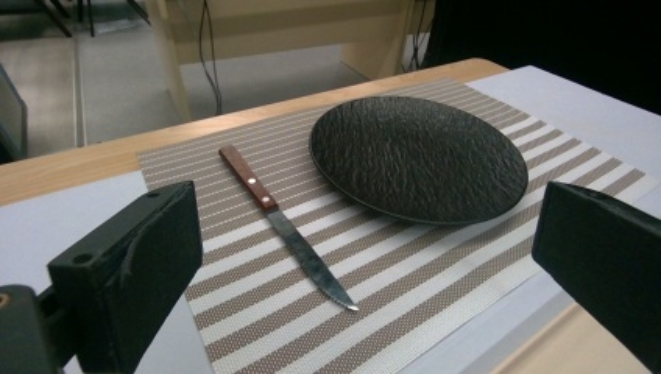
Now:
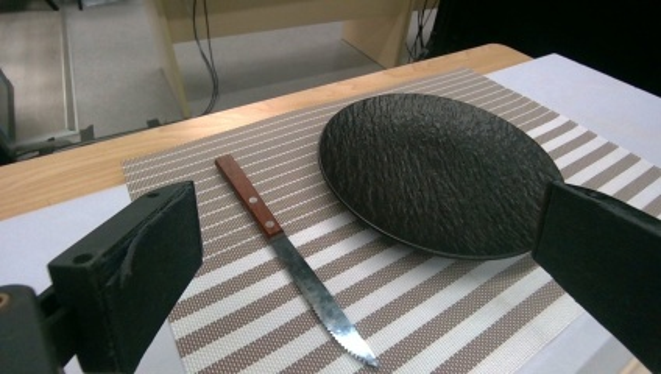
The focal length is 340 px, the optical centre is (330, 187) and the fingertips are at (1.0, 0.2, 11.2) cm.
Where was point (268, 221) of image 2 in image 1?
[264, 197]
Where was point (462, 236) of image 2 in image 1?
[433, 208]
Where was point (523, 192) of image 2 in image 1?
[490, 175]
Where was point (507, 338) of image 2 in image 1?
[470, 291]
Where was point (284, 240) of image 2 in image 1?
[278, 213]
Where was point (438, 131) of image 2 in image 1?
[418, 128]
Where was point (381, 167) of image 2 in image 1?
[365, 156]
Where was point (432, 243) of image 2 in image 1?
[406, 213]
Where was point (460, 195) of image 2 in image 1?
[435, 179]
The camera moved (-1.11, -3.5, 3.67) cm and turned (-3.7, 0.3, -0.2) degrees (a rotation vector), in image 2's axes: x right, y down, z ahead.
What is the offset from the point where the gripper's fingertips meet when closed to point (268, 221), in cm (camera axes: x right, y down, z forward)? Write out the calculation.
Same point in image 1: (264, 197)
Lens distortion: small
With the camera's turn undone = (264, 197) rotated by (3.7, -0.3, 0.2) degrees = (262, 175)
Parallax in y = 175 − 221 = -46 px
Pixels from centre = 175 − 187 = -12 px
Depth = (focal length × move down − pixels from centre × move ahead) ÷ parallax = (340 × (-3.5) − (-12) × 3.67) ÷ (-46) = (-1190 − (-44.04)) ÷ (-46) = -1145.96 ÷ (-46) = 24.9 cm
Right of the camera = (x − centre x) × depth ÷ focal length = (268 − 330) × 24.9 ÷ 340 = -4.5 cm
Down from the camera = (y − centre y) × depth ÷ focal length = (221 − 187) × 24.9 ÷ 340 = 2.5 cm
From the fingertips = (right, down, depth) − fingertips = (-4.5, 2.5, 24.9) − (1.0, 0.2, 11.2) = (-5.5, 2.3, 13.7) cm
If I closed now, would that point be between the fingertips? no
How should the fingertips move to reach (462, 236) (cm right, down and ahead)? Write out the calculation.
Same point in image 1: (433, 208)
Lens distortion: small
With the camera's turn undone = (433, 208) rotated by (3.7, -0.3, 0.2) degrees = (431, 186)
Parallax in y = 186 − 236 = -50 px
Pixels from centre = 186 − 187 = -1 px
Depth = (focal length × move down − pixels from centre × move ahead) ÷ parallax = (340 × (-3.5) − (-1) × 3.67) ÷ (-50) = (-1190 − (-3.67)) ÷ (-50) = -1186.33 ÷ (-50) = 23.7 cm
Right of the camera = (x − centre x) × depth ÷ focal length = (462 − 330) × 23.7 ÷ 340 = 9.2 cm
Down from the camera = (y − centre y) × depth ÷ focal length = (236 − 187) × 23.7 ÷ 340 = 3.4 cm
From the fingertips = (right, down, depth) − fingertips = (9.2, 3.4, 23.7) − (1.0, 0.2, 11.2) = (8.2, 3.2, 12.5) cm
If I closed now, would that point be between the fingertips? no
